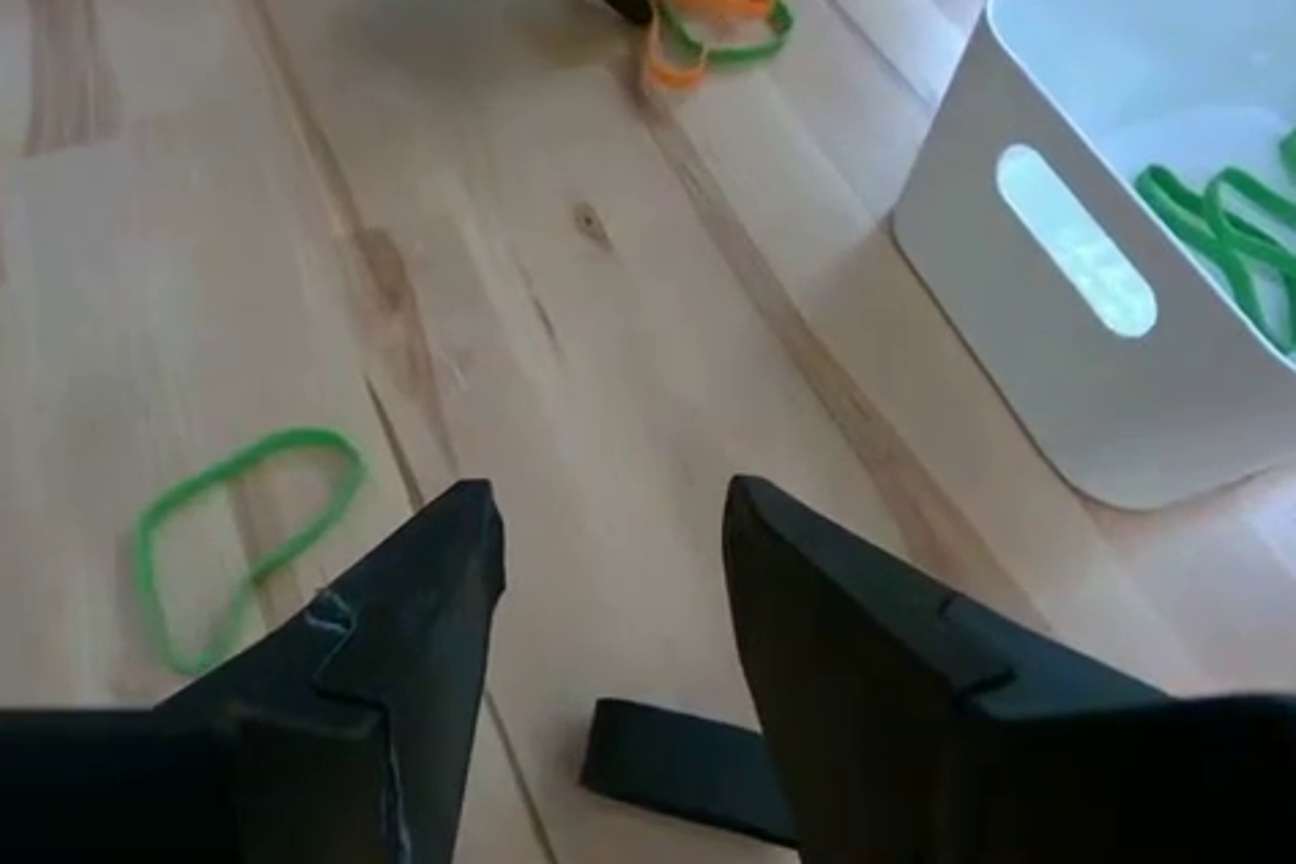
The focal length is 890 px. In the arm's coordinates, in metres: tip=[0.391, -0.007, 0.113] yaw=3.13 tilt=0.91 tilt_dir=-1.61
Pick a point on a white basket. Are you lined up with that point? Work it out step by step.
White basket: pixel (1157, 53)
Where the gripper would land if lowered vertically: (567, 712)
Error right in the picture: about 0.198 m
Error up in the picture: about 0.203 m
Picture right, in the arm's axes = (cos(yaw), sin(yaw)) = (cos(3.13), sin(3.13)) = (-1.000, 0.012)
Picture up, in the arm's axes = (-sin(yaw), cos(yaw)) = (-0.012, -1.000)
Move = error right * picture right + error up * picture up = 0.198 * (-1.000, 0.012) + 0.203 * (-0.012, -1.000) = (-0.200, -0.201) m
Goal = tip + move = (0.391, -0.007) + (-0.200, -0.201) = (0.191, -0.208) m
Length of the move = sqrt((-0.200)^2 + (-0.201)^2) = 0.284 m
Lined up (within 0.02 m)? 0.284 >= 0.02, so no
